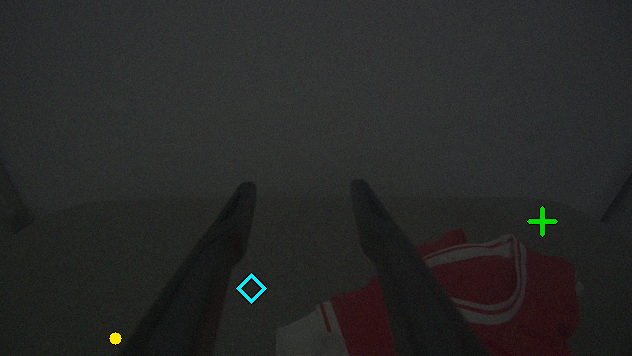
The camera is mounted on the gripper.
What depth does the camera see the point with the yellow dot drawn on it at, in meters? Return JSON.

{"estimate_m": 0.208}

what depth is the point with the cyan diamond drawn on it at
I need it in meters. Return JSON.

{"estimate_m": 0.267}

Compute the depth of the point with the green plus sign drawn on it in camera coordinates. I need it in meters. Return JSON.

{"estimate_m": 0.446}

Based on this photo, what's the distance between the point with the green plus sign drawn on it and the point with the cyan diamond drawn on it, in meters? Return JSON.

{"estimate_m": 0.542}

